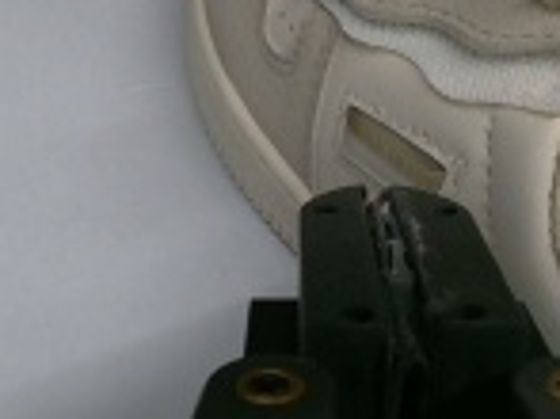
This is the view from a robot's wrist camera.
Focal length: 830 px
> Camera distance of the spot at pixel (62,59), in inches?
I'd estimate 7.3in.
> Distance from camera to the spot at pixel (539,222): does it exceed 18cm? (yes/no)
no
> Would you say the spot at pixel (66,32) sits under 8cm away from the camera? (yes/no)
no
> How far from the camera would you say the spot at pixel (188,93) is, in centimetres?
The spot at pixel (188,93) sits about 18.3cm away.
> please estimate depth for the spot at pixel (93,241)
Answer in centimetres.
Its depth is about 15.9cm.
